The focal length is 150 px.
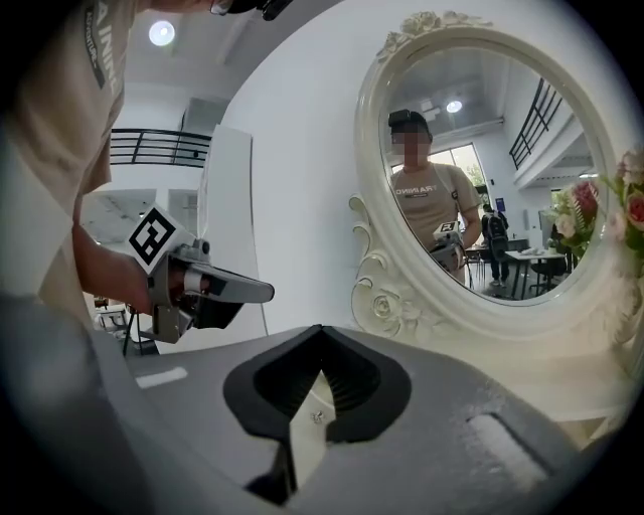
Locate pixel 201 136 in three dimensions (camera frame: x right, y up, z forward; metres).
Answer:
(-2.557, 2.505, 2.232)

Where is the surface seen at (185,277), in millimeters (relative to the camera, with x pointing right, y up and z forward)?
(-156, -27, 139)

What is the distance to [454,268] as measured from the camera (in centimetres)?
21.2

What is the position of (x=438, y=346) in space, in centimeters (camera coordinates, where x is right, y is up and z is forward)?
(21.0, -16.8, 21.0)

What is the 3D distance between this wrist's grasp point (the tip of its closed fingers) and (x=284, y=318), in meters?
0.660

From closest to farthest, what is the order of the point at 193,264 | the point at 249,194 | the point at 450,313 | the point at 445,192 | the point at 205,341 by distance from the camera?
the point at 193,264, the point at 450,313, the point at 445,192, the point at 205,341, the point at 249,194

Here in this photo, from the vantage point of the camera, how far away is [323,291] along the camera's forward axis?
479 mm

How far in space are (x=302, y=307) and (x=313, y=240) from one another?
268 millimetres

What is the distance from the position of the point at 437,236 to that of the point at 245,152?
1096mm

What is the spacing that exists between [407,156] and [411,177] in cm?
4.7

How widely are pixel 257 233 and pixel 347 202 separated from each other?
2.003 feet

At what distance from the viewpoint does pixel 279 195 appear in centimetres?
61.5

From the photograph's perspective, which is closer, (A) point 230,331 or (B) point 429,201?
(B) point 429,201

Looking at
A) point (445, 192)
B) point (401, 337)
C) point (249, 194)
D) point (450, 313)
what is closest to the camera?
point (450, 313)

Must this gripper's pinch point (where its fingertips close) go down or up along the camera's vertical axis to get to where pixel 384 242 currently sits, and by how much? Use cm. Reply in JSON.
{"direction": "up", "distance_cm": 7.3}

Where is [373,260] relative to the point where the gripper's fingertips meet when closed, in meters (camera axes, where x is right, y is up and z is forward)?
(0.108, 0.041, 0.182)

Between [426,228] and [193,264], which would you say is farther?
[426,228]

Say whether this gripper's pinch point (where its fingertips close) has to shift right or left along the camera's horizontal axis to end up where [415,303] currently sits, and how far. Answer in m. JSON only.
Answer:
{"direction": "right", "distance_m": 0.174}

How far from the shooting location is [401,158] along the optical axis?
25.6 centimetres

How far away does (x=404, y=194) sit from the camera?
255mm

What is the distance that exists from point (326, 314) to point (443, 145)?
53.4 centimetres

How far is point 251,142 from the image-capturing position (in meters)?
0.831

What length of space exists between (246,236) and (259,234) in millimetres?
94

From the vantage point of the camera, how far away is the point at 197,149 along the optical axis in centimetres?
236.4

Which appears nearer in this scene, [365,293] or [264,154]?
[365,293]

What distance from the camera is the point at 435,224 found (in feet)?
0.771

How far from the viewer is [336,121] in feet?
1.201
